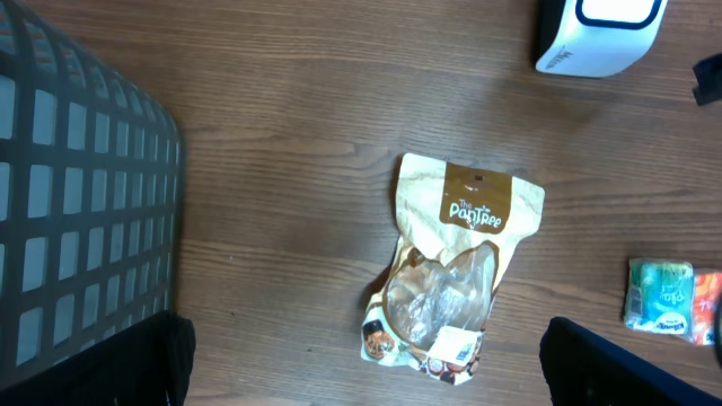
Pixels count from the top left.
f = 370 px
Do we move right or left to line up with the barcode near [463, 355]?

Right.

Distance between end-effector fingertips and the grey basket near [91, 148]?

0.212 m.

the packet near [467, 209] less than 0.2 m from the end effector fingertips
Return a boolean.

False

what is distance of the barcode near [463, 355] to the camera

0.372 m.

